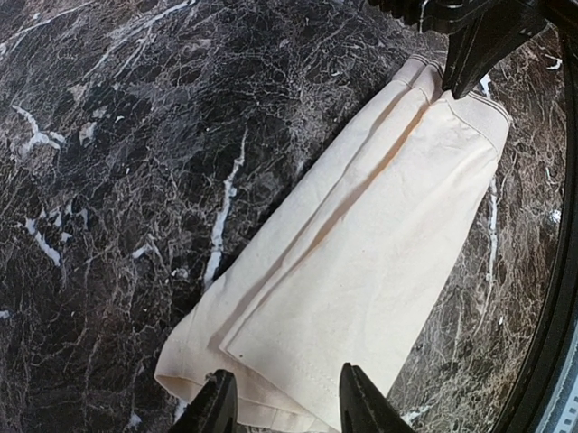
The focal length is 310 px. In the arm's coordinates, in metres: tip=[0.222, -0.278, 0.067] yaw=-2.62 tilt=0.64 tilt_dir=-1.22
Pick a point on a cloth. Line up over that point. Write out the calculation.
Cloth: at (336, 284)
Going straight down, the gripper lands at: (278, 357)
Gap right in the image ~ 0.026 m
Gap up in the image ~ 0.032 m
Image right, in the arm's axes = (cos(yaw), sin(yaw)) = (cos(-2.62), sin(-2.62)) = (-0.867, -0.498)
Image up, in the arm's axes = (-sin(yaw), cos(yaw)) = (0.498, -0.867)
Move = gap right * image right + gap up * image up = 0.026 * (-0.867, -0.498) + 0.032 * (0.498, -0.867) = (-0.007, -0.041) m
New position = tip + move = (0.222, -0.278) + (-0.007, -0.041) = (0.215, -0.319) m
Distance to move = sqrt((-0.007)**2 + (-0.041)**2) = 0.042 m
Already lined up (within 0.02 m)? 0.042 >= 0.02, so no
